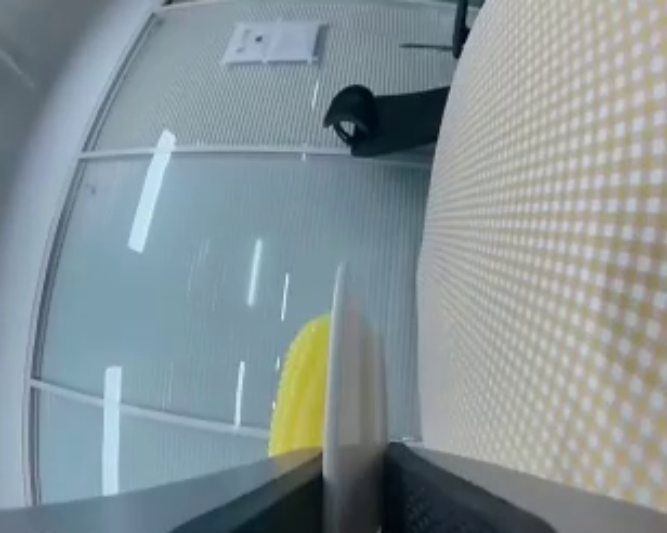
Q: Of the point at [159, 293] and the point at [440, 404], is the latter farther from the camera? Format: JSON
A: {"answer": false}
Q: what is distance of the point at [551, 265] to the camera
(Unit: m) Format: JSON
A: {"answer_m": 0.28}
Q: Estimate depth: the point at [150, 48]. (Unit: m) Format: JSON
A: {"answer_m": 1.62}
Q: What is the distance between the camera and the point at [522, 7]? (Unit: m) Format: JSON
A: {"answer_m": 0.33}
